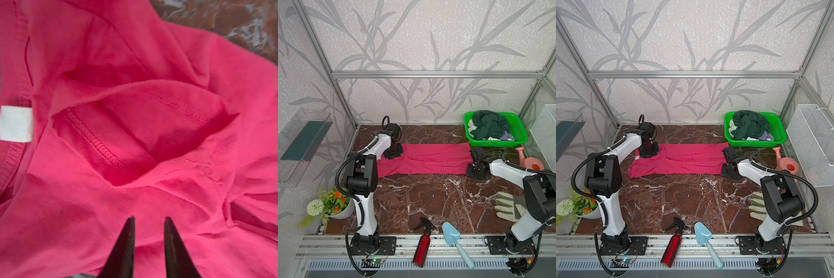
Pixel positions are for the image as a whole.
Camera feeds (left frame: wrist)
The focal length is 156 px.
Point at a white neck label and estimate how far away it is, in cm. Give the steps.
Position in the image: (16, 123)
Opposite edges: (15, 141), (17, 106)
Apparent size = √((17 - 15)² + (141 - 106)²) = 35 px
Physical size ≈ 2.6 cm
Depth = focal length · physical size / apparent size = 156 · 2.6 / 35 = 11.6 cm
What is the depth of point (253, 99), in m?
0.13
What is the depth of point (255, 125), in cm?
13.9
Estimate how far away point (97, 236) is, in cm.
13.4
